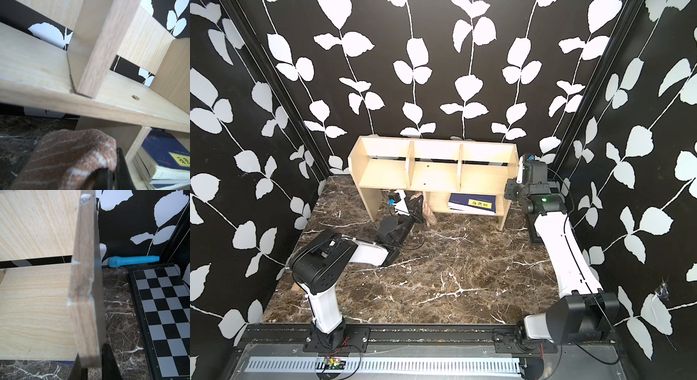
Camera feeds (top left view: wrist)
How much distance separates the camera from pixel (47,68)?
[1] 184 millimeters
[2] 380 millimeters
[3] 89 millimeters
[3] 89 millimeters
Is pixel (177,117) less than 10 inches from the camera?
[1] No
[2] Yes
[2] Yes
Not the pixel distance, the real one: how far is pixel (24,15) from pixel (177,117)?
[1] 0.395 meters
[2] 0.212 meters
[1] 0.395 meters
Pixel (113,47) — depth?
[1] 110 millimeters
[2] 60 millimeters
[2] 60 millimeters
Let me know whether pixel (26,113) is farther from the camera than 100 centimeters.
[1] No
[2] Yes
[1] No
